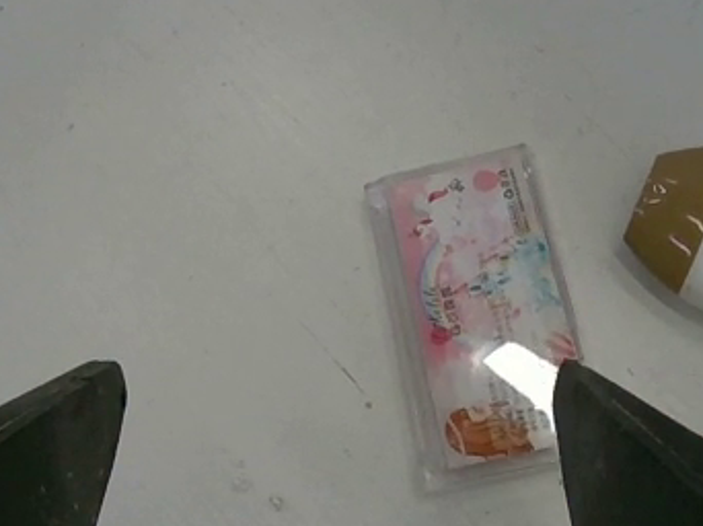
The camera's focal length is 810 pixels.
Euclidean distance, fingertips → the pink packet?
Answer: 0.140 m
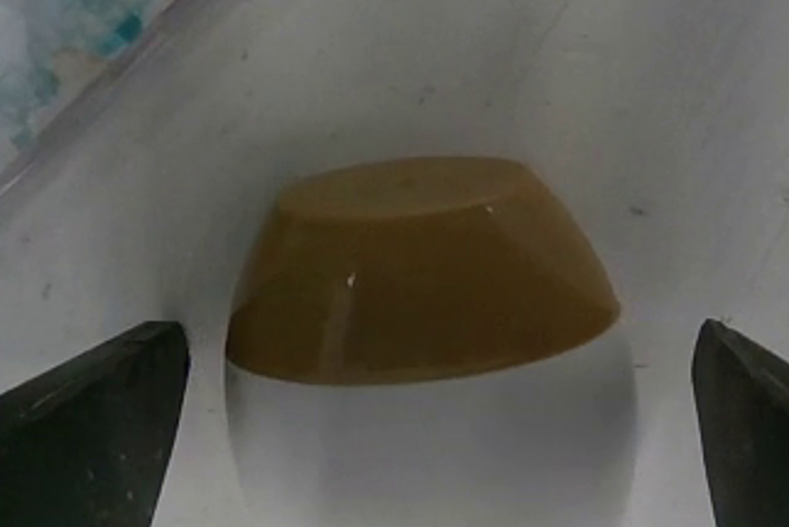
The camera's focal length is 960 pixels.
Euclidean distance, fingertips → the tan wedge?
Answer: 0.027 m
